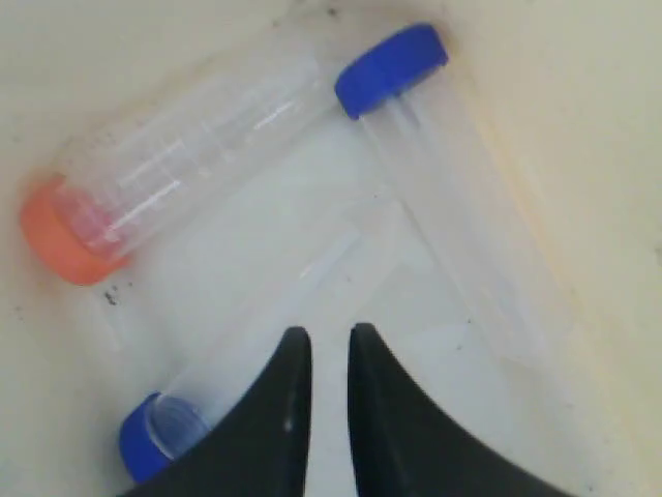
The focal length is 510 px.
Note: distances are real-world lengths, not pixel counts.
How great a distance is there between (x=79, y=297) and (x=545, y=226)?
6.53 inches

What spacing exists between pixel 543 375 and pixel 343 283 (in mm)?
76

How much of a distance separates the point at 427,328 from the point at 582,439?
6.6cm

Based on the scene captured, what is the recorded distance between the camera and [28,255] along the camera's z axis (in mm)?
176

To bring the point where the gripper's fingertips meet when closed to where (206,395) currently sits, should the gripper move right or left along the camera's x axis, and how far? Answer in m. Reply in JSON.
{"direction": "left", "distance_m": 0.045}

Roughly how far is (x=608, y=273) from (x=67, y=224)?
173mm

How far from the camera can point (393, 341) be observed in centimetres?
18.2

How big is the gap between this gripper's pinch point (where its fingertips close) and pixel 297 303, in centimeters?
6.5

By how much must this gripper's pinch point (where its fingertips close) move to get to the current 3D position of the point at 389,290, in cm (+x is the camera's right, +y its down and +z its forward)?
(2.2, -0.9, 6.1)

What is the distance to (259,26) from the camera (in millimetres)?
161

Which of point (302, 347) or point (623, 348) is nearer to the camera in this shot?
point (302, 347)

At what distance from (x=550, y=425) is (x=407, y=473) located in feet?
0.46

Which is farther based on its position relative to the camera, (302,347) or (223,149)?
(223,149)

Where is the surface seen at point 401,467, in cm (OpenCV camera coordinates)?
(0.9, 3.0, 6.5)

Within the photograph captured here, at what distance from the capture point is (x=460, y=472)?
0.210 ft

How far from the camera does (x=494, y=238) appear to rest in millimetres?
175

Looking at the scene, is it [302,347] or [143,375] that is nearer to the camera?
[302,347]

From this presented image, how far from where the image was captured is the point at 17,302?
0.558 ft

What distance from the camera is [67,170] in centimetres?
17.2

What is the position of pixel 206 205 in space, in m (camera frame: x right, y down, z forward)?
(-0.044, -0.008, 0.182)

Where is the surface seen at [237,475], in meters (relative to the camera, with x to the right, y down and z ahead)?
(-0.011, 0.030, 0.062)

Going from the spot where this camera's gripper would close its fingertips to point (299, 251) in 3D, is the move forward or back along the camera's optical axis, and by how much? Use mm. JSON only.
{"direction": "forward", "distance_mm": 62}

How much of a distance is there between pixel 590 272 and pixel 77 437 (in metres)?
0.18

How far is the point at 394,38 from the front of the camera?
0.491 ft

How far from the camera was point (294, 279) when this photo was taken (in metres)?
0.18
